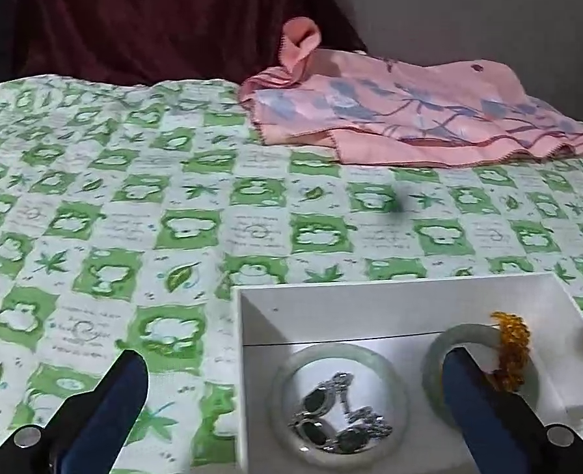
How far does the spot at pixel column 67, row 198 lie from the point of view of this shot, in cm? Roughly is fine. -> 30 centimetres.
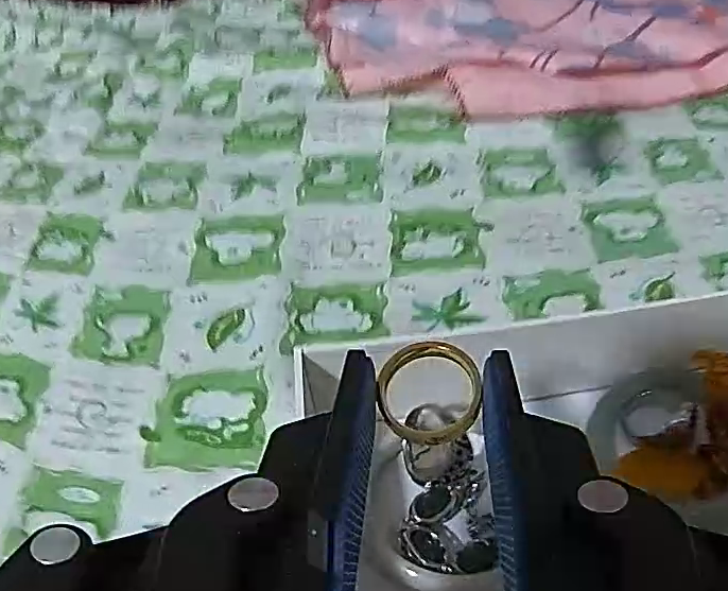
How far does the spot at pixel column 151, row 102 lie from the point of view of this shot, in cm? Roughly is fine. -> 40 centimetres.
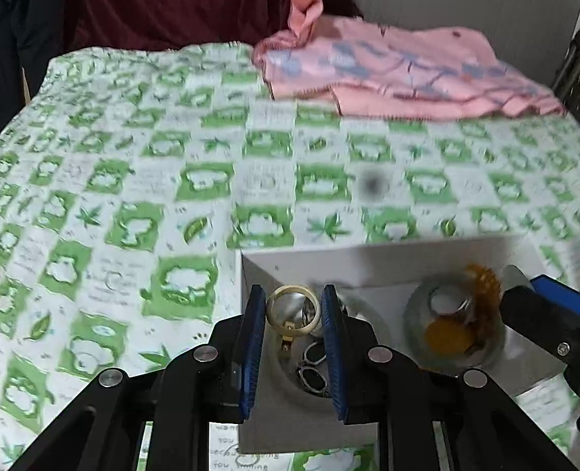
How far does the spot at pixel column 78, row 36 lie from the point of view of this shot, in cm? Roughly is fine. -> 39 centimetres.
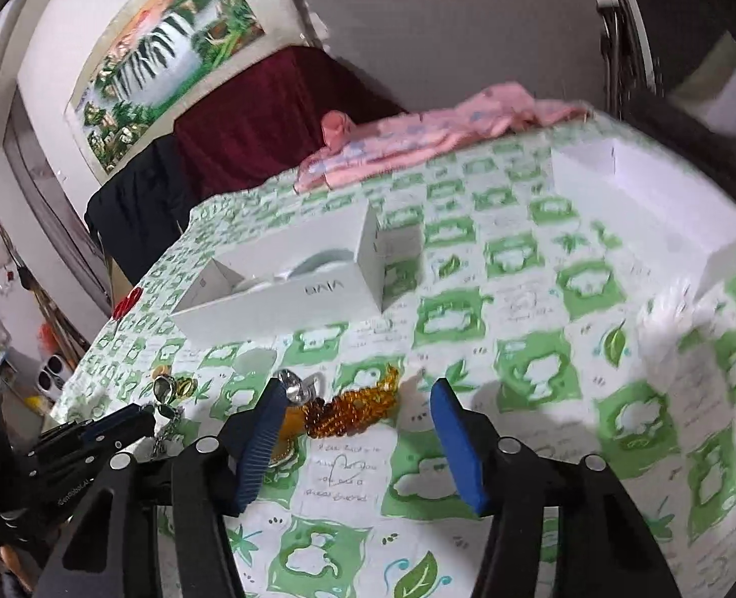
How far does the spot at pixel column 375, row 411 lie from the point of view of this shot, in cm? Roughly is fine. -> 15 centimetres.
